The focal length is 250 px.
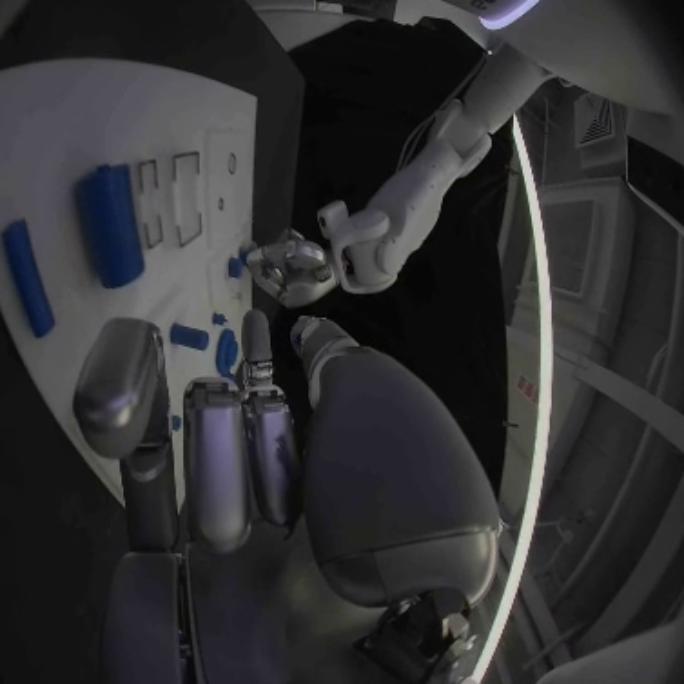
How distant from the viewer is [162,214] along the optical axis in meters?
0.145

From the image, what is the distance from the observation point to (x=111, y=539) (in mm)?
123

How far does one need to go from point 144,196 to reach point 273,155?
1.240 feet

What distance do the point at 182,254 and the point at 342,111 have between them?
97.5cm

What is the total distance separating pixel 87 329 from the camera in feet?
0.318

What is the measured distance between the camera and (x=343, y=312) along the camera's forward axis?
93.4 centimetres

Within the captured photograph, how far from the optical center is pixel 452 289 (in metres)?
1.019

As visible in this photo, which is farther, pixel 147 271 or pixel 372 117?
pixel 372 117

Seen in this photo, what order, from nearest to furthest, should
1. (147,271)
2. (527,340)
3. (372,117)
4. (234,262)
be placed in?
(147,271) → (234,262) → (372,117) → (527,340)

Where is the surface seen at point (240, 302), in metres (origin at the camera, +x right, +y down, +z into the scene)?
(-0.173, -0.057, 0.397)

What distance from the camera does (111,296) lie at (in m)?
0.115

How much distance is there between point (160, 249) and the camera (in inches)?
6.45

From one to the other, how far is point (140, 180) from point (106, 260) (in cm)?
5.7

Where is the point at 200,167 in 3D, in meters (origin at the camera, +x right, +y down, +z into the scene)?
(-0.131, -0.140, 0.191)

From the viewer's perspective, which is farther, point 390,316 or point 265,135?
point 390,316

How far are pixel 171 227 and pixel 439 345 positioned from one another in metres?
0.960

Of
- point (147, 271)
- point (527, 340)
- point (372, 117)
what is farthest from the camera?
point (527, 340)

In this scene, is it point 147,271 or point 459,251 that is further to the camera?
point 459,251

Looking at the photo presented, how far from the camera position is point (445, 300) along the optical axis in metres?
1.000

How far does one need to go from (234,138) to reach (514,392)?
3.316 metres

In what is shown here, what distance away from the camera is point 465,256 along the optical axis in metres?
1.073

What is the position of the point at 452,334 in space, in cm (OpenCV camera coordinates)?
(46.1, -2.9, 97.7)

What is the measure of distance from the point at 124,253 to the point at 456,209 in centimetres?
131.4
